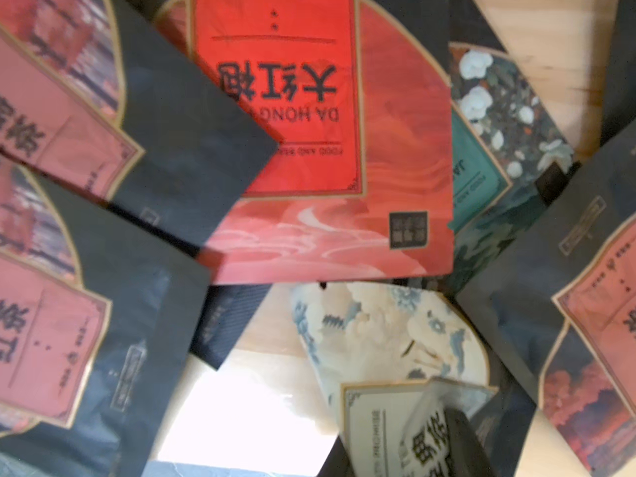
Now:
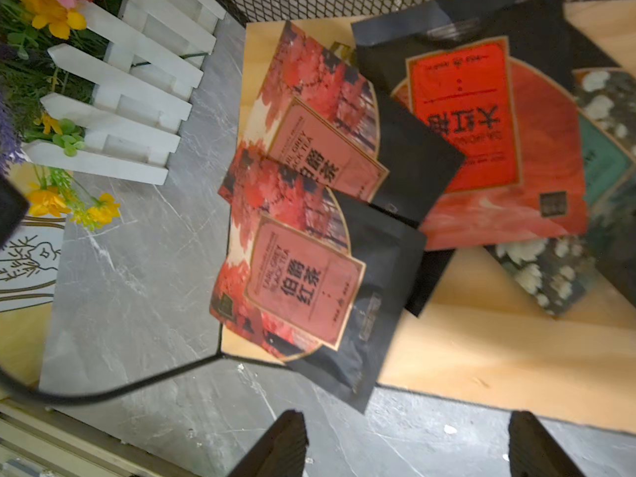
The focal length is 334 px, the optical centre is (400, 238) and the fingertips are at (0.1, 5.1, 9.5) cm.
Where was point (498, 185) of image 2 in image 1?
[328, 193]
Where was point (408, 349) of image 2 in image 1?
[198, 414]
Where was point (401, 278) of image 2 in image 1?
[173, 327]
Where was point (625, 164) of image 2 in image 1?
[497, 184]
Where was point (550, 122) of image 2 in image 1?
[412, 108]
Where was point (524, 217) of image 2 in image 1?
[365, 245]
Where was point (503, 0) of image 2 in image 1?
out of view
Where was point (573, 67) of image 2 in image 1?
[451, 38]
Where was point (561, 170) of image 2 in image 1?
[423, 181]
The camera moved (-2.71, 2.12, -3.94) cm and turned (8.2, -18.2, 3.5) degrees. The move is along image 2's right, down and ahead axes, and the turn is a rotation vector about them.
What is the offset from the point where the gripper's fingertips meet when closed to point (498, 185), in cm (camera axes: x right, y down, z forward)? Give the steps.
Same point in image 1: (328, 193)
Lens distortion: small
Corrected for the turn = (328, 193) rotated by (-8.2, 18.2, -3.5) degrees = (434, 243)
Disparity in x = 434 - 498 = -64 px
Pixels from centre = 434 - 400 = 34 px
Depth = (focal length * move right - pixels from centre * move ahead) / disparity = (334 * (-2.71) - 34 * (-3.94)) / (-64) = (-905.14 - (-133.96)) / (-64) = -771.18 / (-64) = 12.0 cm
Right of the camera = (x - centre x) * depth / focal length = (498 - 400) * 12.0 / 334 = 3.5 cm
Down from the camera = (y - centre y) * depth / focal length = (185 - 238) * 12.0 / 334 = -1.9 cm
From the fingertips = (right, down, depth) - fingertips = (3.5, -1.9, 12.0) - (0.1, 5.1, 9.5) = (3.4, -7.0, 2.5) cm
Would closing now pinch that exact spot? no
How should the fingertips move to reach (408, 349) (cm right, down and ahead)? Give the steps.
Same point in image 1: (198, 414)
Lens distortion: small
Corrected for the turn = (198, 414) rotated by (-8.2, 18.2, -3.5) degrees = (324, 462)
Disparity in y = 462 - 349 = 113 px
Pixels from centre = 462 - 238 = 224 px
Depth = (focal length * move down - pixels from centre * move ahead) / disparity = (334 * 2.12 - 224 * (-3.94)) / 113 = (708.08 - (-882.56)) / 113 = 1590.64 / 113 = 14.1 cm
Right of the camera ~ 0.3 cm
Down from the camera ~ 4.4 cm
From the fingertips = (right, down, depth) - fingertips = (0.3, 4.4, 14.1) - (0.1, 5.1, 9.5) = (0.2, -0.7, 4.6) cm
Would closing now pinch that exact spot? no
